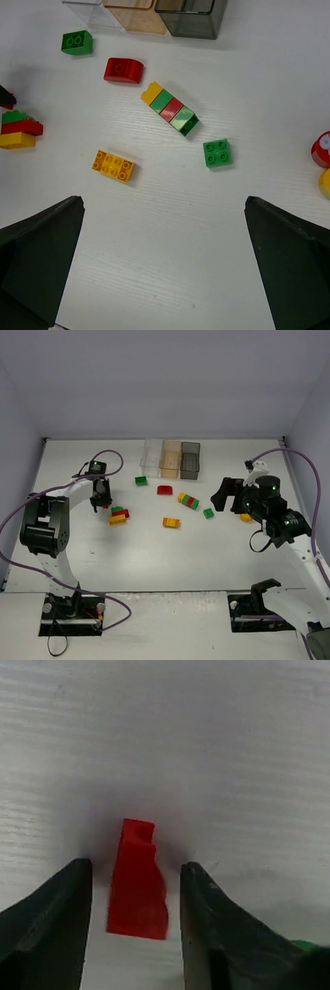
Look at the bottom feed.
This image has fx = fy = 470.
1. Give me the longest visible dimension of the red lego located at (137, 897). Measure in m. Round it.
~0.03 meters
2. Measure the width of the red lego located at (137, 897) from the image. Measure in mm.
~16 millimeters
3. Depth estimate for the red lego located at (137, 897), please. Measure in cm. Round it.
~14 centimeters
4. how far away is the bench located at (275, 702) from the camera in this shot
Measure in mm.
~133 millimeters
